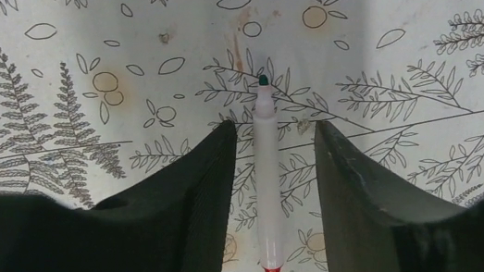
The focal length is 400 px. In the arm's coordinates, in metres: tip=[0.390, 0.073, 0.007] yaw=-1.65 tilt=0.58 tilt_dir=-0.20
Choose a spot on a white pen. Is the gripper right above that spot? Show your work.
White pen: at (264, 116)
Where the gripper would land: (275, 129)
Offset right in the image ≈ -0.004 m
Offset up in the image ≈ 0.006 m
Image right, in the arm's axes = (cos(yaw), sin(yaw)) = (cos(-1.65), sin(-1.65)) = (-0.079, -0.997)
Image up, in the arm's axes = (-sin(yaw), cos(yaw)) = (0.997, -0.079)
Move = offset right · image right + offset up · image up = -0.004 · (-0.079, -0.997) + 0.006 · (0.997, -0.079) = (0.006, 0.004) m
Goal = tip + move = (0.390, 0.073) + (0.006, 0.004) = (0.396, 0.077) m
Length of the move = √(0.006² + 0.004²) = 0.007 m
Lined up (within 0.02 m)? 0.007 < 0.02, so yes
